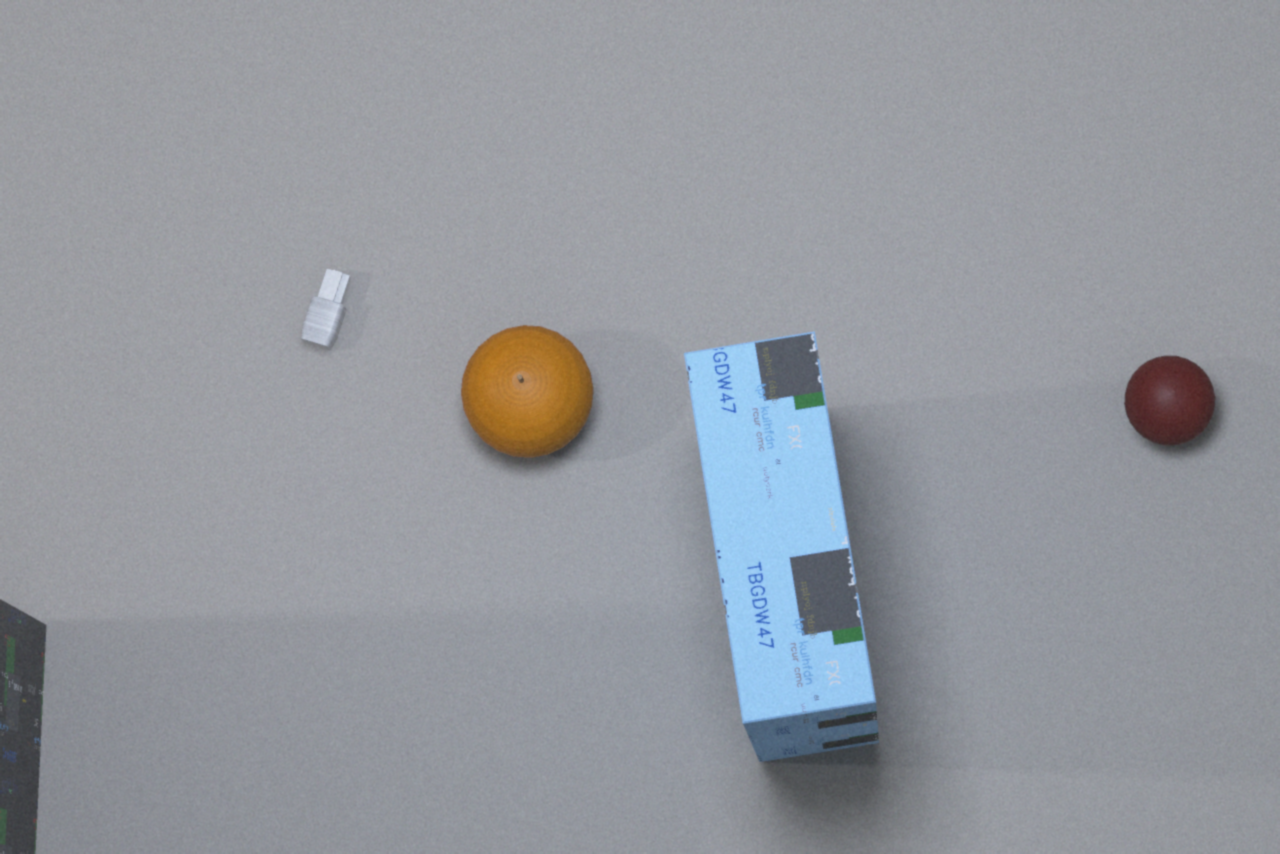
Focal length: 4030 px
* **depth reading for the plug at <326, 311> (feet):** 6.4
* **distance the ball at <1169, 400> to the plug at <326, 311> (feet):** 1.3
* **the box at <782, 547> camera range (feet):** 5.7
* **measured depth of the ball at <1169, 400> (feet):** 6.2
* **the spot at <1059, 28> z distance from camera (feet):** 6.4
* **Euclidean the box at <782, 547>–the spot at <783, 757> (feet):** 0.7
* **the spot at <949, 164> camera depth (feet):** 6.4
* **the spot at <783, 757> depth value (feet):** 6.3
